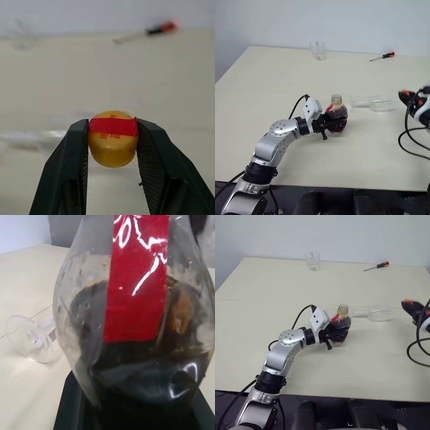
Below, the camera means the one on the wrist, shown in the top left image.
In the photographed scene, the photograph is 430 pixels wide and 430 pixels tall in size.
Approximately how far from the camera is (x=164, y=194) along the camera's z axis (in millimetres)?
65

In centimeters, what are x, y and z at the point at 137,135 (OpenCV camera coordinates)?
(1.4, 1.4, 8.8)

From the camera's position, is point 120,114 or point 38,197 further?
point 120,114

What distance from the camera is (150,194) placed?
0.245 ft

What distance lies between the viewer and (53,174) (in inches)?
2.37

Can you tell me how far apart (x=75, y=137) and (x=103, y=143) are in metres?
0.015

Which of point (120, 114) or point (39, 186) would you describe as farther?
point (120, 114)

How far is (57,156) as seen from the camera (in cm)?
6.8

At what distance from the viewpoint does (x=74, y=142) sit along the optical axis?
72 millimetres

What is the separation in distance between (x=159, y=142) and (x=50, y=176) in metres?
0.044

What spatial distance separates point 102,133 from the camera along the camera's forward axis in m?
0.086

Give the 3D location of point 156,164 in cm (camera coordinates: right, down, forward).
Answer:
(1.9, 2.2, 6.8)

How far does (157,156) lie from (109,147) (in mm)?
23

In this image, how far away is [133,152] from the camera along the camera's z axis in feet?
0.290

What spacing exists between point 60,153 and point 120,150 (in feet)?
0.093

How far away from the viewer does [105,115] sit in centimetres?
9.5

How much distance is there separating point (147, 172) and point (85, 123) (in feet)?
0.118

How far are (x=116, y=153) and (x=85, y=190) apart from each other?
2.2cm

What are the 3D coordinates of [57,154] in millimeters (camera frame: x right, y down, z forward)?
(-20, 19, 69)

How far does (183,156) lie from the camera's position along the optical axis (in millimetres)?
69
